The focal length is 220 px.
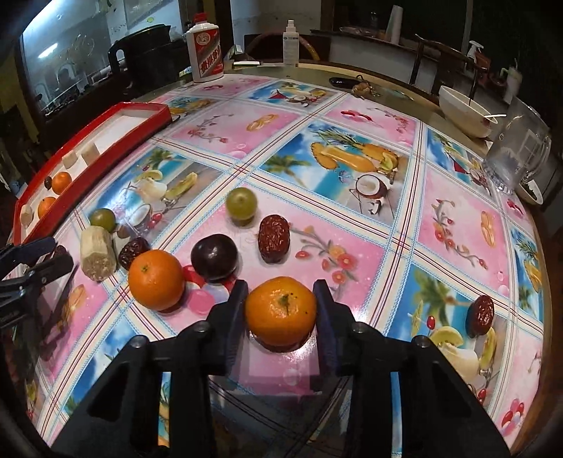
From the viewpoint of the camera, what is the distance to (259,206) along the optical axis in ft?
0.542

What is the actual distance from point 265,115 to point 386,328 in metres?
0.273

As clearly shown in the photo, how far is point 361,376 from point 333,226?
0.377ft

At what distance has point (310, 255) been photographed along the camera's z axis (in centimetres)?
14.1

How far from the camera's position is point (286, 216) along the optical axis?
0.160 metres

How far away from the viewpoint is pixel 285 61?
1.580 ft

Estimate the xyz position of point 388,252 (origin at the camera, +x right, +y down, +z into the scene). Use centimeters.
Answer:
(7.9, 1.4, 14.1)

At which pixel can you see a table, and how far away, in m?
(352, 116), 0.264 m

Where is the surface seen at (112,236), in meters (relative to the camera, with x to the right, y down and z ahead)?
(-0.147, 0.004, 0.150)

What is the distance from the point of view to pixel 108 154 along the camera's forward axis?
19.1 cm

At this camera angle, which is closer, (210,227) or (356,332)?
(356,332)

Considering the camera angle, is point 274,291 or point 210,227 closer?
point 274,291

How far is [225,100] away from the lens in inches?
11.88

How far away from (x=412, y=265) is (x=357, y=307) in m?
0.056

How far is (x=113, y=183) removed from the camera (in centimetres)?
19.3

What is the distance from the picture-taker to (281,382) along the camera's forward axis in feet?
0.316

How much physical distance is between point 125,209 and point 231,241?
5.02 inches

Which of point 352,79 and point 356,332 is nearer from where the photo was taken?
point 356,332
